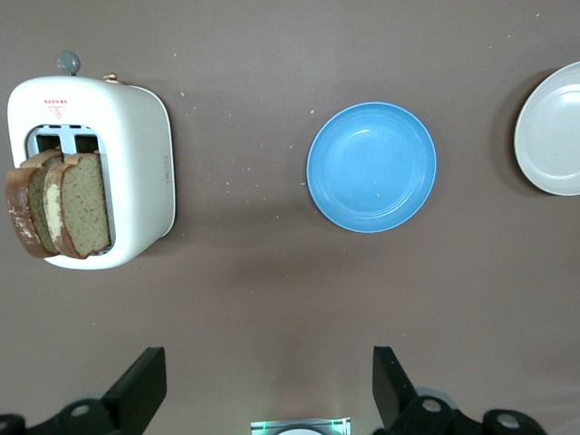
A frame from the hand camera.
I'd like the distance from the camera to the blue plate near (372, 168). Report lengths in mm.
551 mm
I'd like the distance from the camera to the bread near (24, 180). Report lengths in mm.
334 mm
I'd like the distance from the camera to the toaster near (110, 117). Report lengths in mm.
379 mm
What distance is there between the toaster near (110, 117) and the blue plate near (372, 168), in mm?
367 mm
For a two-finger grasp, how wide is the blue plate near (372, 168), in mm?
196 mm
